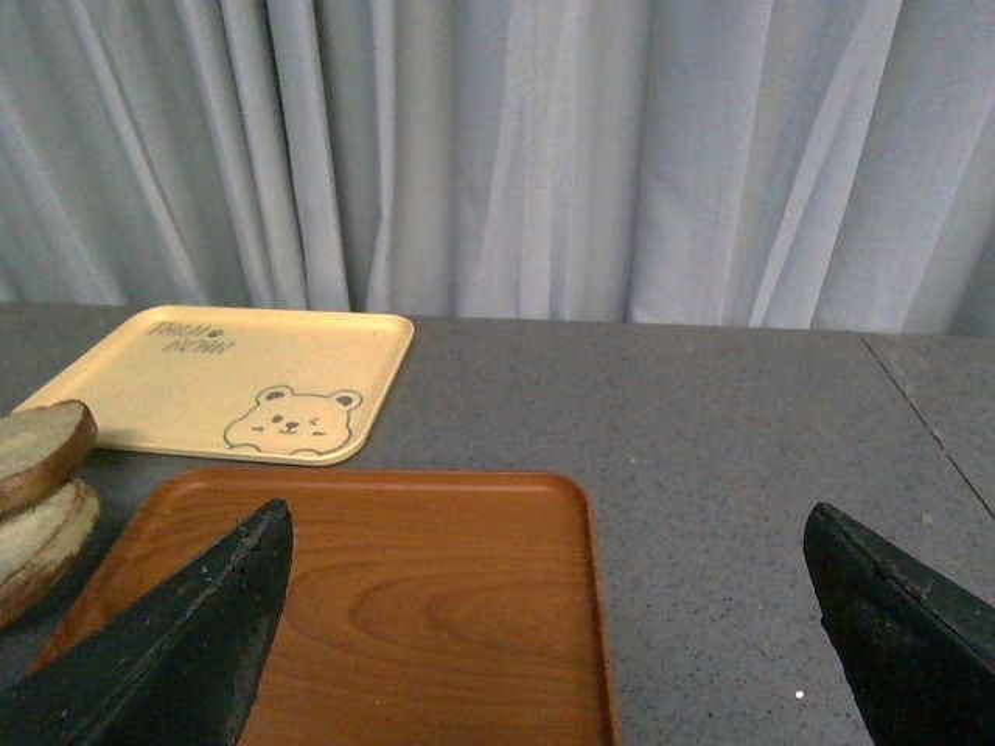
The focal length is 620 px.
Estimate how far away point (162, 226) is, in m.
0.643
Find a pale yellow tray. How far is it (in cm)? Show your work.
Pixel: (243, 384)
Opposite edges: (56, 376), (387, 391)
Apparent size = √((387 − 56)² + (391 − 376)²) = 331 px
Real size ≈ 30.8 cm
Depth = focal length × real size ÷ apparent size = 620 × 30.8 ÷ 331 = 57.7 cm
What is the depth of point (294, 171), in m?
0.600
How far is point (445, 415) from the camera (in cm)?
52.8
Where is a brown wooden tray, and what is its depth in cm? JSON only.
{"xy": [443, 622], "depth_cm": 35.8}
